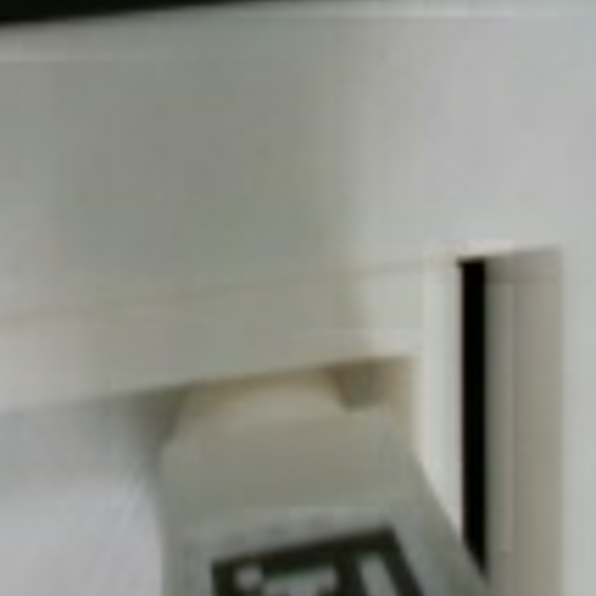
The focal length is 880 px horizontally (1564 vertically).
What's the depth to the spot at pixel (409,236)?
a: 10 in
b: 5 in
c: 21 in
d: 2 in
b
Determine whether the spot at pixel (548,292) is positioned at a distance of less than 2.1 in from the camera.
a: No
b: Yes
a
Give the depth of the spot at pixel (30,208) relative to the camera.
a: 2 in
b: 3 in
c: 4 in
c
